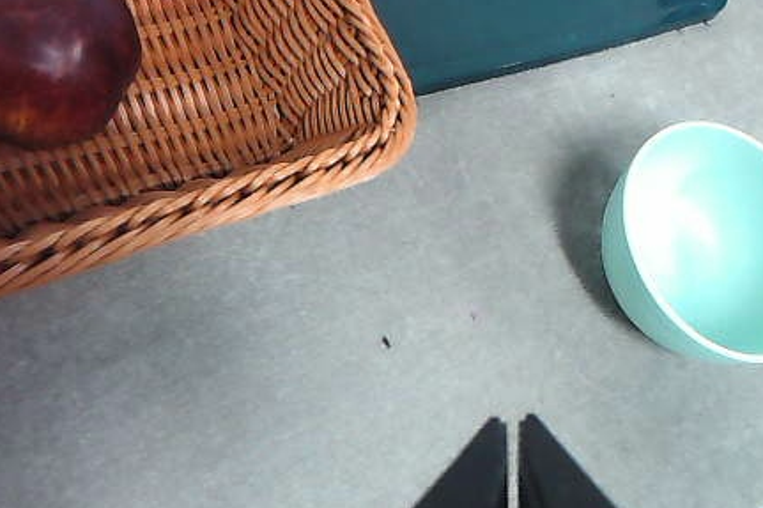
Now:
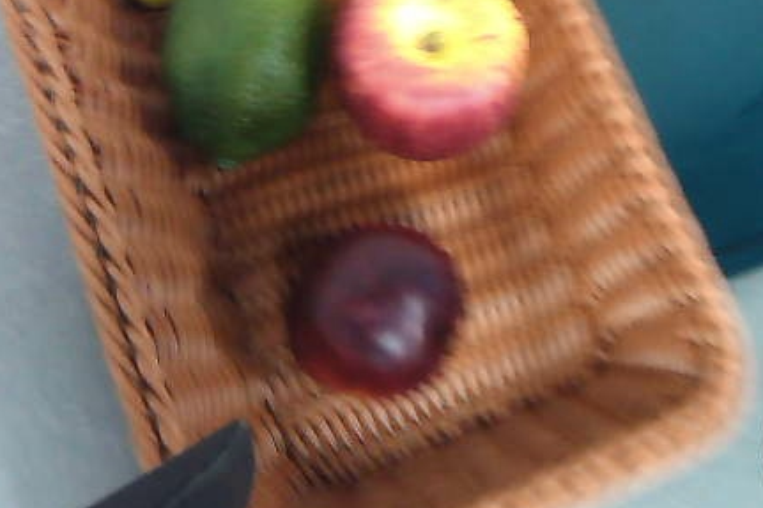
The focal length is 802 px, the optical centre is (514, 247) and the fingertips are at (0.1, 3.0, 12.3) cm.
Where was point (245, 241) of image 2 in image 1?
out of view
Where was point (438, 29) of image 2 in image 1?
out of view
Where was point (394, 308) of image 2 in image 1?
[55, 16]
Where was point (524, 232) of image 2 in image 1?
[208, 27]
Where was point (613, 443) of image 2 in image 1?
[290, 164]
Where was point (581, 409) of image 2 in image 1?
[265, 165]
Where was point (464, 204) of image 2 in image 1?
out of view
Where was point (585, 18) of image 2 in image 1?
out of view
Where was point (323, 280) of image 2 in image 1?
out of view
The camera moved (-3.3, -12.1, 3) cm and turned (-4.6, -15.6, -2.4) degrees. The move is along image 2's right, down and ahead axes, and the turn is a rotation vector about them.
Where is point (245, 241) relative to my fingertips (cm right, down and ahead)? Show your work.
Match in image 1: out of view, so can't triangulate
Depth by eye ~ 31.0 cm
Right of the camera = (x - centre x) * depth / focal length = (245 - 514) * 31.0 / 802 = -10.4 cm
Down from the camera = (y - centre y) * depth / focal length = (241 - 247) * 31.0 / 802 = -0.2 cm
From the fingertips = (right, down, depth) - fingertips = (-10.4, -0.2, 31.0) - (0.1, 3.0, 12.3) = (-10.5, -3.2, 18.7) cm
Is that point where the fingertips would close? no
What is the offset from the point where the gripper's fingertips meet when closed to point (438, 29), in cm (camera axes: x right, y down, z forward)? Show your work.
Match in image 1: out of view, so can't triangulate
Depth by eye ~ 27.6 cm
Right of the camera = (x - centre x) * depth / focal length = (438 - 514) * 27.6 / 802 = -2.6 cm
Down from the camera = (y - centre y) * depth / focal length = (29 - 247) * 27.6 / 802 = -7.5 cm
From the fingertips = (right, down, depth) - fingertips = (-2.6, -7.5, 27.6) - (0.1, 3.0, 12.3) = (-2.7, -10.5, 15.3) cm
Is that point where the fingertips would close? no
